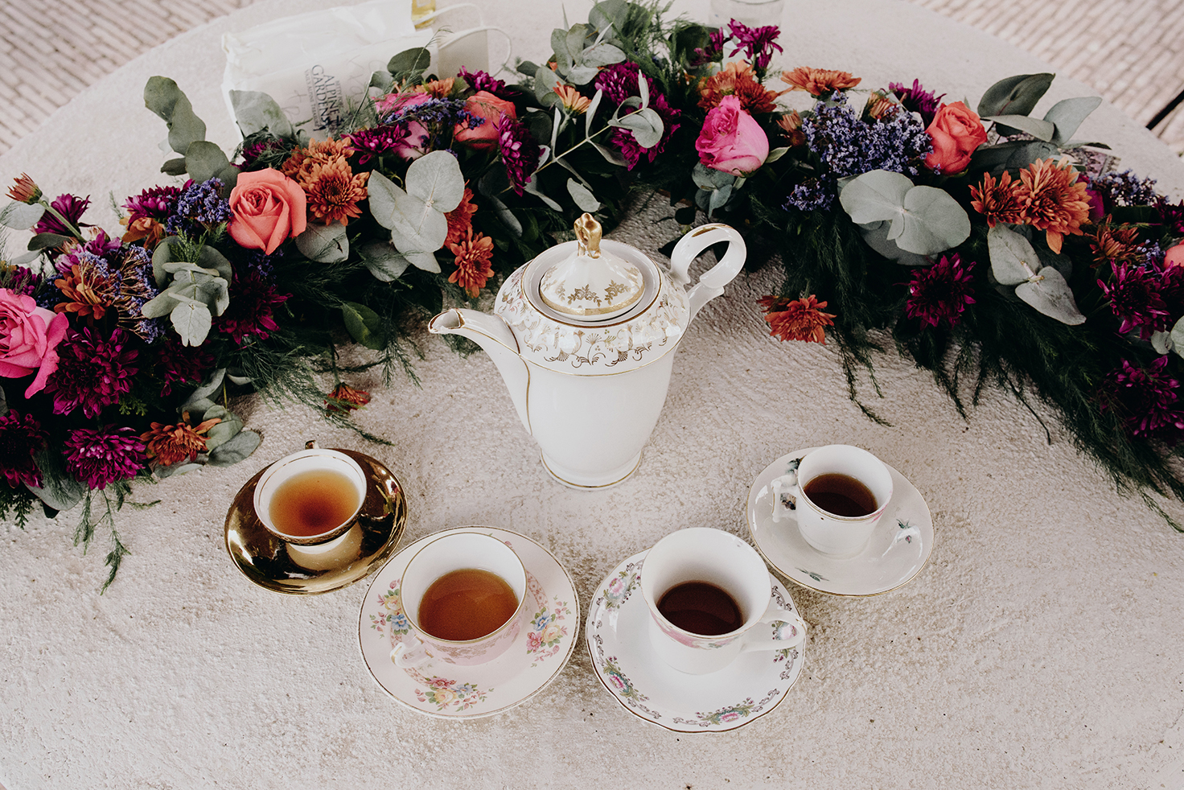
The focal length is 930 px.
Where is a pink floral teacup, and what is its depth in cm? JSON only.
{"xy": [727, 581], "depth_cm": 59.2}
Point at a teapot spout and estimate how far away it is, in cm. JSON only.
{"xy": [493, 347], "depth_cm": 60.9}
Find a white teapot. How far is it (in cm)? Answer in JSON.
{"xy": [594, 345], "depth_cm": 58.0}
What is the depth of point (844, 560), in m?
0.644
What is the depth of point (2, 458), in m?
0.635
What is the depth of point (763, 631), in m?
0.574
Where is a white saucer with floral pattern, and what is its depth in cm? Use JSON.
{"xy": [488, 676], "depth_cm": 59.7}
